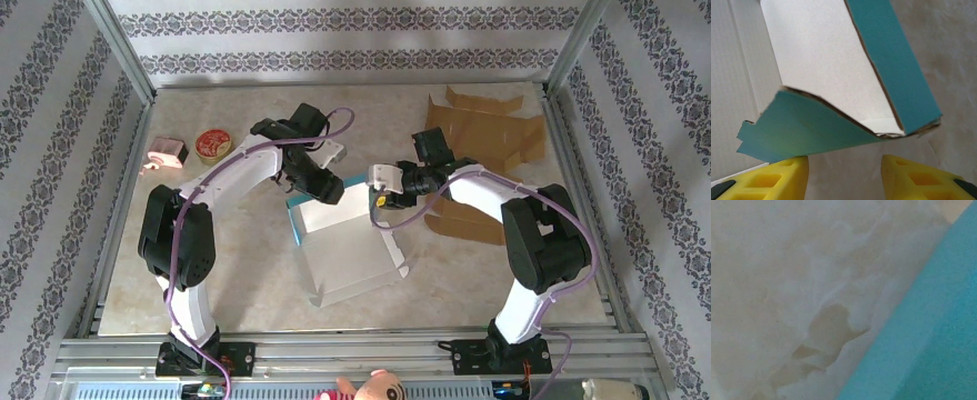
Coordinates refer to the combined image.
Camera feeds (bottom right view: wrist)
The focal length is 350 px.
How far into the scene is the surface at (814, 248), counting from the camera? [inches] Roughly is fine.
It's about 7 inches away.
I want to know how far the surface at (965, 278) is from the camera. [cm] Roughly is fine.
Roughly 7 centimeters.
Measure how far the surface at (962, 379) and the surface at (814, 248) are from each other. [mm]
Roughly 133 millimeters in a straight line.
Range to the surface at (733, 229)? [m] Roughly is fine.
Approximately 0.18 meters.
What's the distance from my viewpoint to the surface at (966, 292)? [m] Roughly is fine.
Close to 0.07 meters.
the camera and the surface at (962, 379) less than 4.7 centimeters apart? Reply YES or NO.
NO
